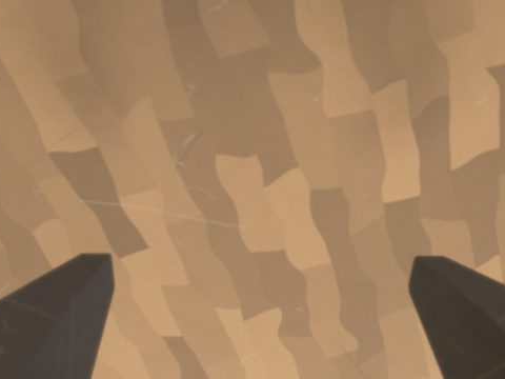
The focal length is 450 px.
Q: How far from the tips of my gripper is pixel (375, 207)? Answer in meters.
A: I estimate 0.058 m.
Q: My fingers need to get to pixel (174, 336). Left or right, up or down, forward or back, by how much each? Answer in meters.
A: Approximately 0.032 m to the left, 0.060 m down and 0.041 m forward.
